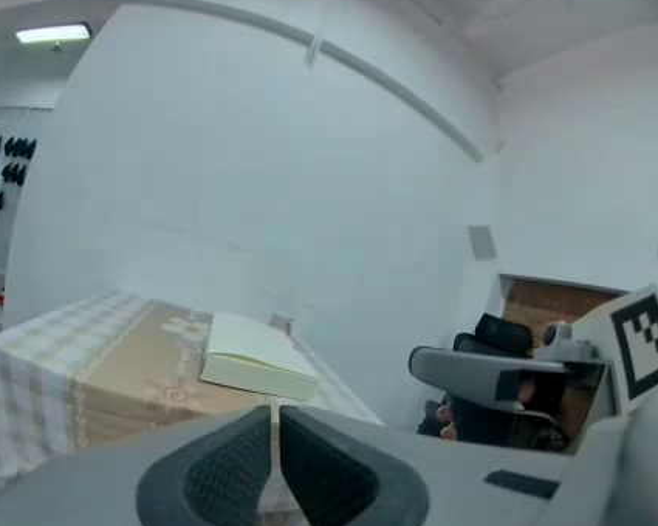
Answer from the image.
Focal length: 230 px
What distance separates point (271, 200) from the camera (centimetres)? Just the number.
91.0
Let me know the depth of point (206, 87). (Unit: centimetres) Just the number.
77.6
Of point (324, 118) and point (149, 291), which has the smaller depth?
point (149, 291)
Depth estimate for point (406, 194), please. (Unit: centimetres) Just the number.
120.6
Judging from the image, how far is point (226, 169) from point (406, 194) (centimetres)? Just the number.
86.2
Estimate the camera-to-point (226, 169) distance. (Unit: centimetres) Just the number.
82.8
